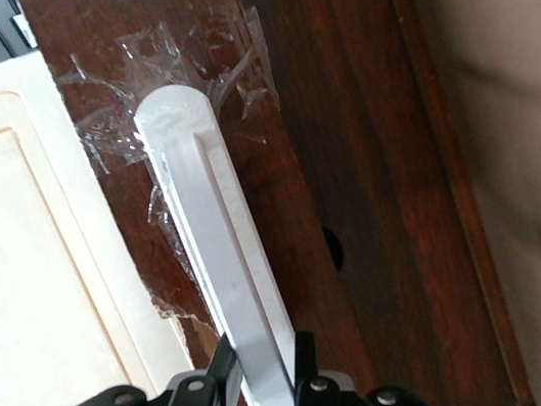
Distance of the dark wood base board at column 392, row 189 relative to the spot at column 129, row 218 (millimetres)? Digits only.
168

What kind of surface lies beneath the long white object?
The long white object is over a dark reddish-brown wooden surface.

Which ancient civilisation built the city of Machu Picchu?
The Inca civilisation

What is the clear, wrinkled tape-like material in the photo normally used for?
Sticking or holding things together

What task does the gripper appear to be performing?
The gripper appears to be approaching or grasping a long white bar.

